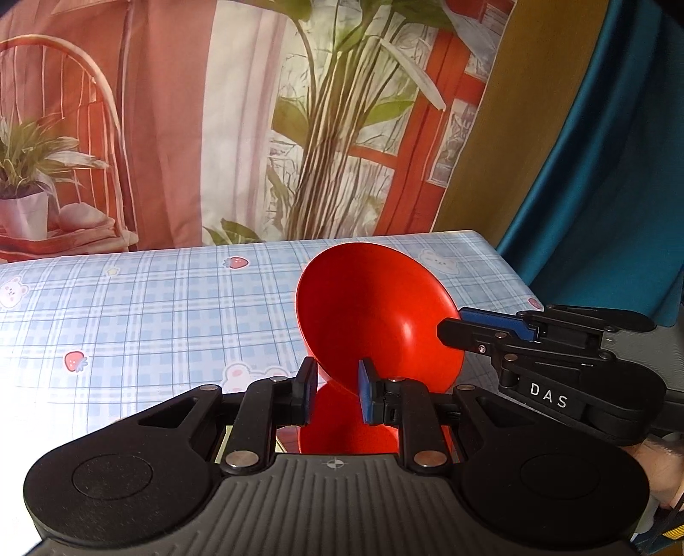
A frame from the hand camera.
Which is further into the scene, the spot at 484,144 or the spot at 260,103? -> The spot at 484,144 lies farther out.
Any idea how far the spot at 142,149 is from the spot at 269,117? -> About 0.171 meters.
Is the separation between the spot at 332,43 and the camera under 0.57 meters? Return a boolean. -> true
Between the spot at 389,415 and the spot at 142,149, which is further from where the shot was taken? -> Farther: the spot at 142,149
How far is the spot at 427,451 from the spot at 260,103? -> 0.392 meters or so.
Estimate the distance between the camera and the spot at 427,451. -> 0.060 meters from the camera.
